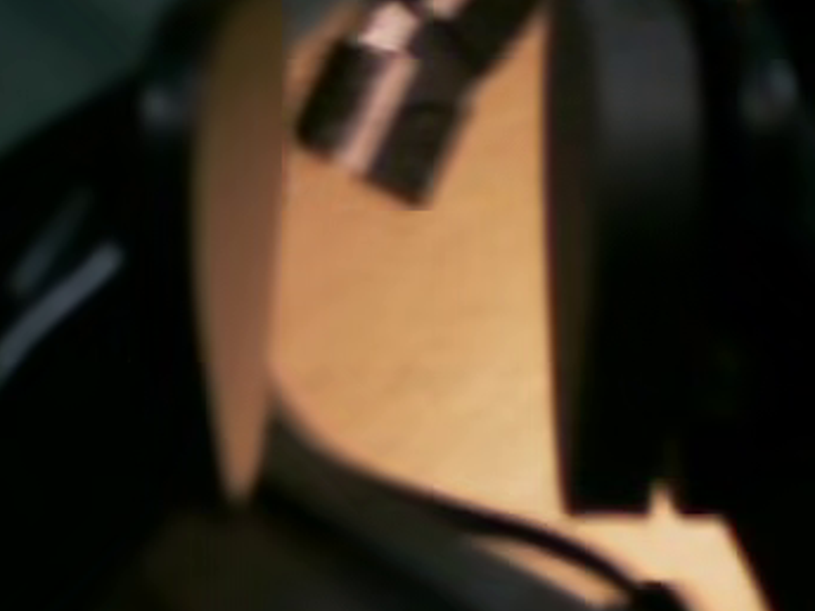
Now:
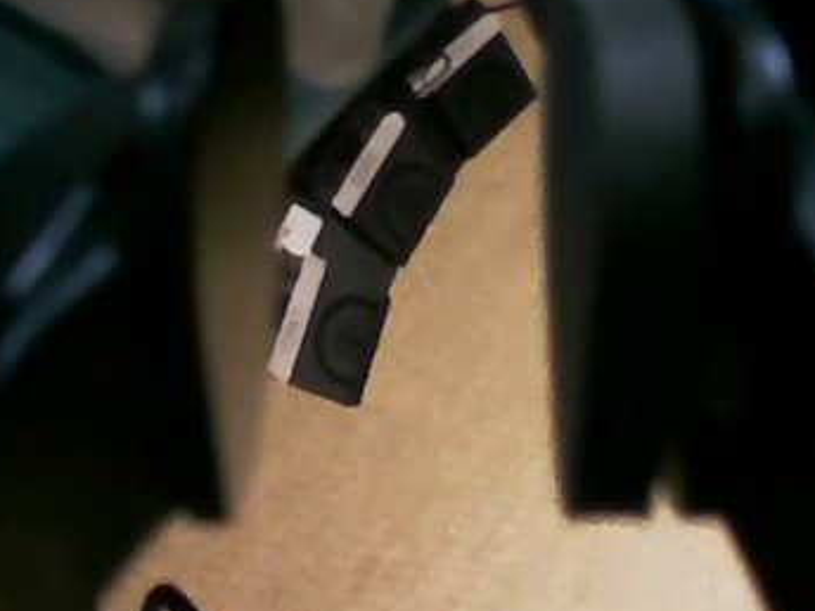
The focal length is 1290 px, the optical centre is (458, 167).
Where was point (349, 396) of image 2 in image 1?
[415, 199]
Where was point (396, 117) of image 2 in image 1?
out of view
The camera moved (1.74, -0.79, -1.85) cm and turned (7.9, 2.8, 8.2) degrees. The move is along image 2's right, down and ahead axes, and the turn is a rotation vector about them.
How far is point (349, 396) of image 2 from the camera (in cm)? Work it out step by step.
Match in image 1: (415, 199)
Lens distortion: small
With the camera's turn undone = (415, 199) rotated by (-7.9, -2.8, -8.2) degrees = (369, 389)
Parallax in x = 369 - 349 = 20 px
Pixels from centre = 369 - 458 = -89 px
Depth = (focal length × move right - pixels from centre × move ahead) / parallax = (1290 × 1.74 - (-89) × (-1.85)) / 20 = (2244.6 - 164.65) / 20 = 2079.95 / 20 = 104.0 cm
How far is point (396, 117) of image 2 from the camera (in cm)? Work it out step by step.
Match in image 1: out of view, so can't triangulate
Depth ≈ 107.3 cm
